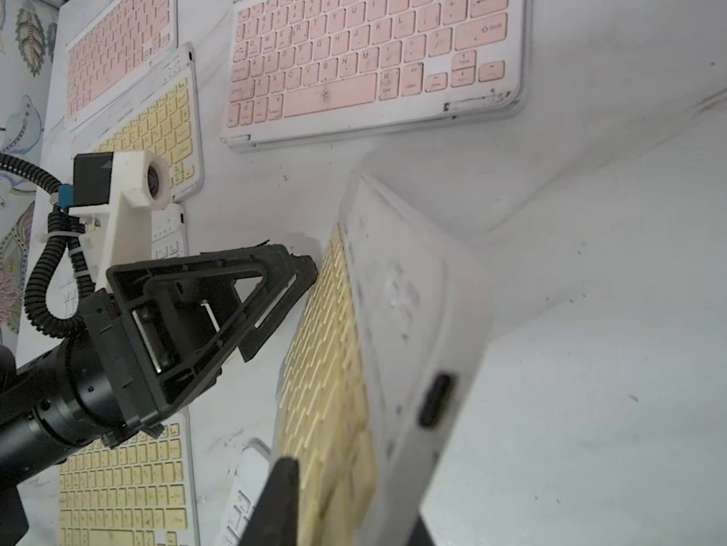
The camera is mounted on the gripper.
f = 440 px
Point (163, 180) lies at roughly 26 centimetres from the camera.
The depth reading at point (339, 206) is 31 centimetres.
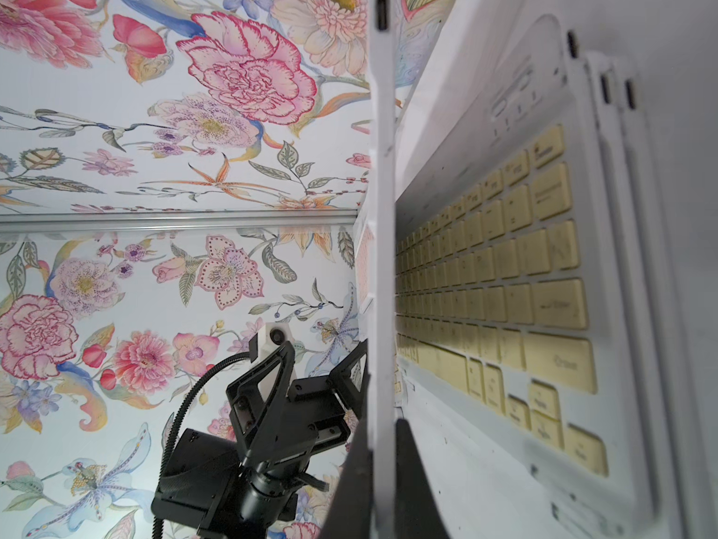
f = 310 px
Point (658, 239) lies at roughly 8 centimetres from the camera.
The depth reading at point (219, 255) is 77 centimetres.
